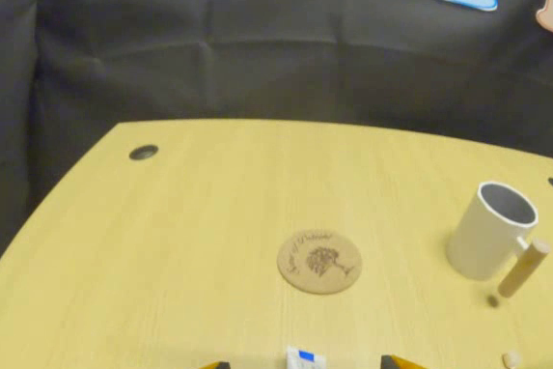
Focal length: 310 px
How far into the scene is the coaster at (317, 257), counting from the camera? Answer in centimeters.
34.6 cm

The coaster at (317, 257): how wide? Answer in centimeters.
9.5 cm

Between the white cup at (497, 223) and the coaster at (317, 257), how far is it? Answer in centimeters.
20.3 cm

